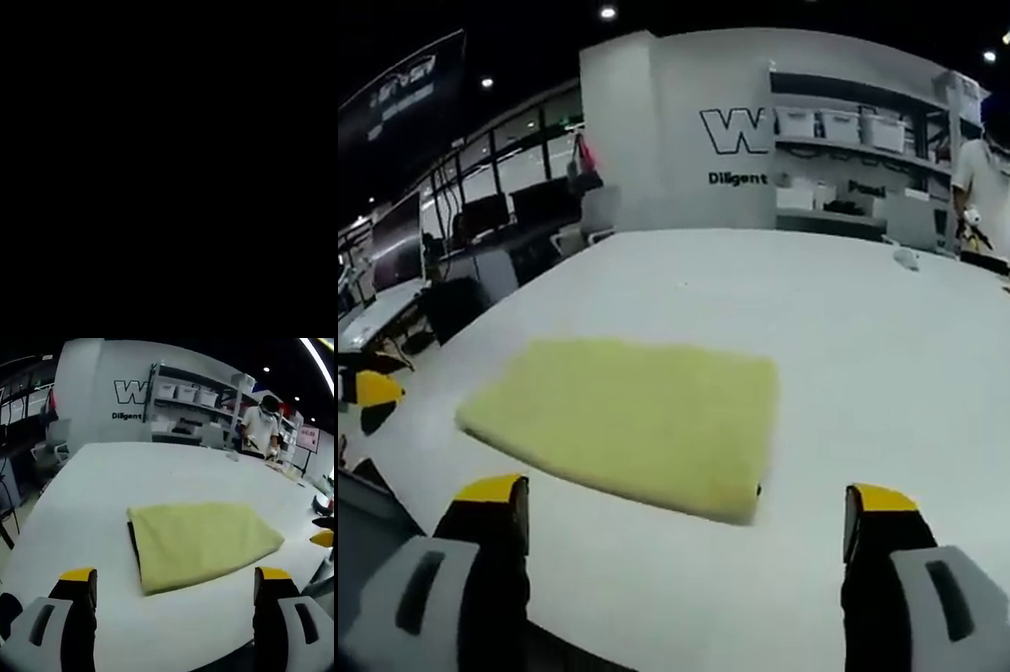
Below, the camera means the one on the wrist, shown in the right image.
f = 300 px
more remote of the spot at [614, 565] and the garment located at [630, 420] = the garment located at [630, 420]
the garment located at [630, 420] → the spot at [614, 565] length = 15.3 centimeters
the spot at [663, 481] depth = 23.1 centimeters
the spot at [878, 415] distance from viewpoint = 25.6 centimeters
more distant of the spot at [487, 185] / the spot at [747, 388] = the spot at [487, 185]
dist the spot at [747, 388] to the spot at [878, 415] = 15.6 centimeters
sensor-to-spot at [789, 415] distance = 28.1 centimeters
